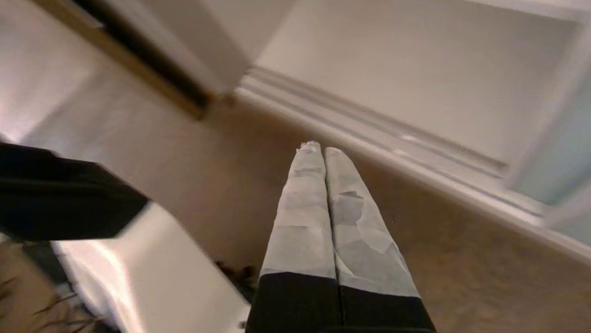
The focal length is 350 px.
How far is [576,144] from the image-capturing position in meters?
0.458

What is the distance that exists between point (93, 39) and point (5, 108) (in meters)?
1.154

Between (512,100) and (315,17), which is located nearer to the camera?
(512,100)

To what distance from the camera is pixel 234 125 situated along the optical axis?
1102mm

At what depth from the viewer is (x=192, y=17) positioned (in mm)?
841

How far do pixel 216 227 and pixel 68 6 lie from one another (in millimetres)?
633

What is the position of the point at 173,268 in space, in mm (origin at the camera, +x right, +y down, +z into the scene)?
(-113, 94, 322)

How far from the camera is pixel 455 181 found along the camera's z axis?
2.580 ft

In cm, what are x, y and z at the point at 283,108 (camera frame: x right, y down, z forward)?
(-3.4, -16.3, 101.3)

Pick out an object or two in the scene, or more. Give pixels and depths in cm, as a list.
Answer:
- door (588, 136): 43.0 cm

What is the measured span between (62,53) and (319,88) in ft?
4.266

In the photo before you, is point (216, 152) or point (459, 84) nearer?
point (459, 84)

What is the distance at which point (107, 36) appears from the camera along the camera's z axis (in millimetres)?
849

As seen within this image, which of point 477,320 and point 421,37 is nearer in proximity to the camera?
point 477,320

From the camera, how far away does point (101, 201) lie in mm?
281

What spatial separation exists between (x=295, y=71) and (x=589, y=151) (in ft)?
2.365

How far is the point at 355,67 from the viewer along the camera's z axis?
3.118 feet

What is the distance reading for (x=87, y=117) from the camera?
4.458ft
